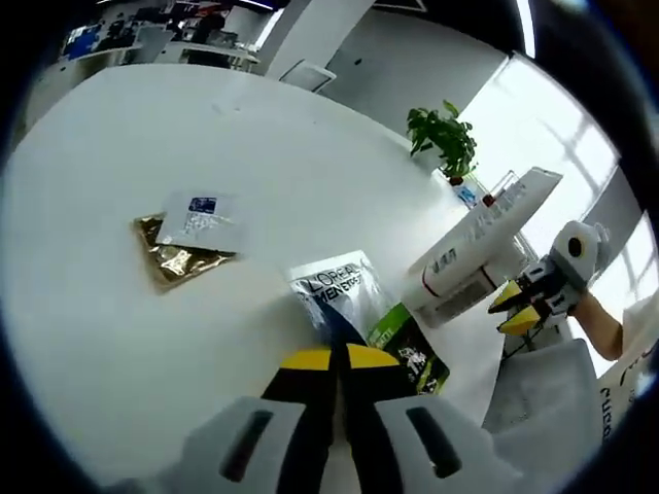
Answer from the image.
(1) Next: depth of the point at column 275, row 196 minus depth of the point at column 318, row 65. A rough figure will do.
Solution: I'd say -1911 mm.
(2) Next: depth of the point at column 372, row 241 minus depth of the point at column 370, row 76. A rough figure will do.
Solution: I'd say -2061 mm.
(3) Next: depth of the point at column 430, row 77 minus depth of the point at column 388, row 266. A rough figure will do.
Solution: I'd say 1608 mm.
